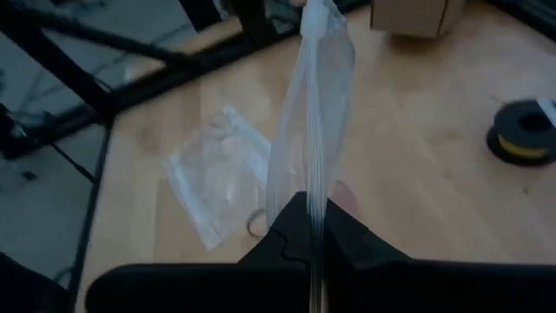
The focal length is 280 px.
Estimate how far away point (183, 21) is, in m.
2.494
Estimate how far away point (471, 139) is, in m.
0.331
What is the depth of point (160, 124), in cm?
53.8
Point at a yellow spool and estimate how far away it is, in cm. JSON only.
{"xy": [521, 130], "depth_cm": 28.5}
